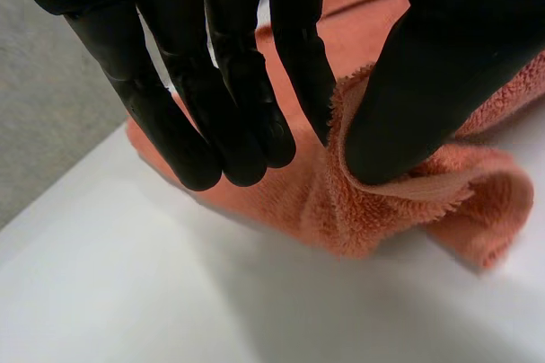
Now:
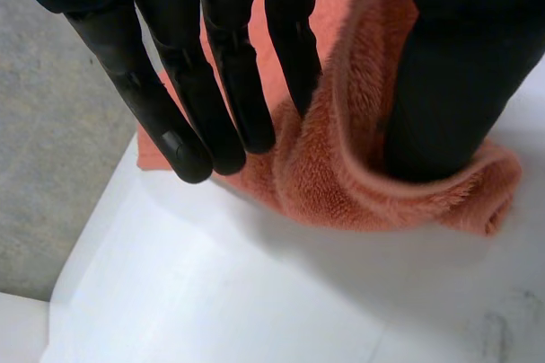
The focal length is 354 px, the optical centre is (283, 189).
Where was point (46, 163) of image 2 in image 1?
[3, 141]
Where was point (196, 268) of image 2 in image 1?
[95, 330]
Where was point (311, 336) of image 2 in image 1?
out of view
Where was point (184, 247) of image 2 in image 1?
[94, 301]
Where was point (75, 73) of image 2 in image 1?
[66, 67]
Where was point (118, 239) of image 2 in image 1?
[42, 251]
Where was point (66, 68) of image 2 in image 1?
[58, 60]
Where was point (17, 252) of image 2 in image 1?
out of view
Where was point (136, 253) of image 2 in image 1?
[52, 279]
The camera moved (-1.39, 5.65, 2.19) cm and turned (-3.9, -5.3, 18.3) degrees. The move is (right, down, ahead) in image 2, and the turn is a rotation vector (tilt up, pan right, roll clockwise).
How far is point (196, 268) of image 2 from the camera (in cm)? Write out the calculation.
In image 1: (95, 330)
Lens distortion: small
Corrected for the turn = (95, 330) rotated by (3.9, 5.3, -18.3) degrees = (185, 342)
Parallax in y = 342 − 268 = 74 px
Pixels from centre = 342 − 189 = 153 px
Depth = (focal length × move down − pixels from centre × move ahead) ÷ parallax = (354 × 5.65 − 153 × 2.19) ÷ 74 = (2000.1 − 335.07) ÷ 74 = 1665.03 ÷ 74 = 22.5 cm
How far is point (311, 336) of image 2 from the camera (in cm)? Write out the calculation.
In image 1: out of view, so can't triangulate
Depth by eye ≈ 13.9 cm
